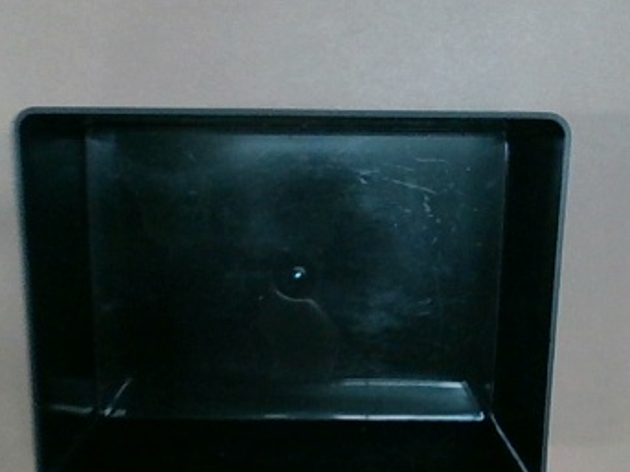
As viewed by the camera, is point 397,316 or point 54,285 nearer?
point 54,285

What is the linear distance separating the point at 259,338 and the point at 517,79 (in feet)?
0.860

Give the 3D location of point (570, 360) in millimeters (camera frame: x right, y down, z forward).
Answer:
(192, 94, 531)

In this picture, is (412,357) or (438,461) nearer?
(438,461)

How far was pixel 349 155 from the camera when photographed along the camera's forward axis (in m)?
0.507

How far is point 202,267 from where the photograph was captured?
520 mm

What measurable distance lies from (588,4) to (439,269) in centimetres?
21.0

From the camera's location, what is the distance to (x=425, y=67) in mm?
499

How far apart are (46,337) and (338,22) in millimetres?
288

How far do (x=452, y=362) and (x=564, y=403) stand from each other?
0.093 m

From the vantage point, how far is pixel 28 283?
436 millimetres

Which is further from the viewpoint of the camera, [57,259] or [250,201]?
[250,201]

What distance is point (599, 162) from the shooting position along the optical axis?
0.508 m

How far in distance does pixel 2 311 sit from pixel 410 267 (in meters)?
0.307

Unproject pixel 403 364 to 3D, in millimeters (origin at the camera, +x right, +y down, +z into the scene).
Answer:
(66, 96, 530)

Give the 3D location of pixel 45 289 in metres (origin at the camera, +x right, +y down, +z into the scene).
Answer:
(-0.174, 0.034, 0.456)

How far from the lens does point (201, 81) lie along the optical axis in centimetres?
50.3

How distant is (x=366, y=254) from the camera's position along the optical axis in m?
0.518

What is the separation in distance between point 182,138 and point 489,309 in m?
0.255

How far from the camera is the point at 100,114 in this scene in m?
0.452

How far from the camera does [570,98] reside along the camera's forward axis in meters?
0.501
